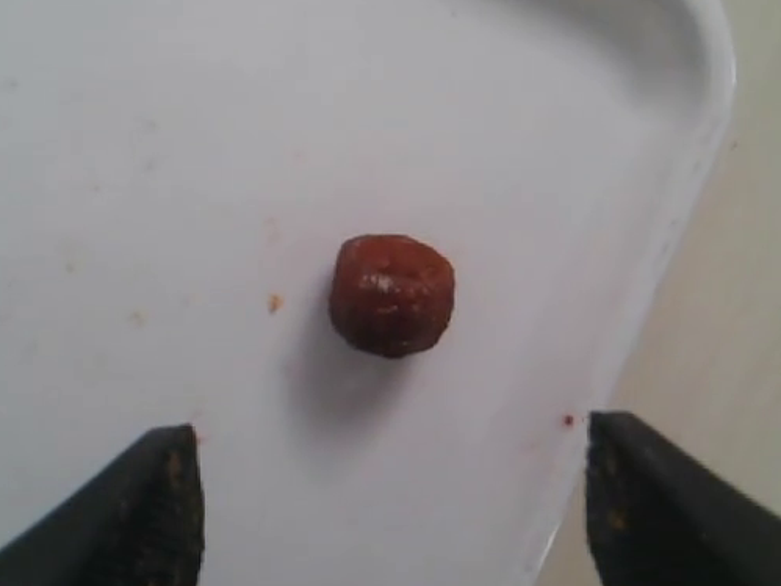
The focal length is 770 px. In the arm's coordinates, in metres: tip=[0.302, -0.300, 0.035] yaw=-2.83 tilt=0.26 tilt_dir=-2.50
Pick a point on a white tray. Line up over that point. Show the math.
White tray: at (69, 118)
Spot straight below the gripper: (337, 369)
Offset right in the picture ≈ -0.046 m
Offset up in the picture ≈ 0.052 m
Picture right, in the arm's axes = (cos(yaw), sin(yaw)) = (cos(-2.83), sin(-2.83)) = (-0.952, -0.307)
Picture up, in the arm's axes = (-sin(yaw), cos(yaw)) = (0.307, -0.952)
Move = offset right · picture right + offset up · picture up = -0.046 · (-0.952, -0.307) + 0.052 · (0.307, -0.952) = (0.060, -0.035) m
New position = tip + move = (0.302, -0.300) + (0.060, -0.035) = (0.362, -0.335) m
Length of the move = √(0.060² + (-0.035)²) = 0.069 m
Lined up already (within 0.02 m)? 0.069 ≥ 0.02, so no
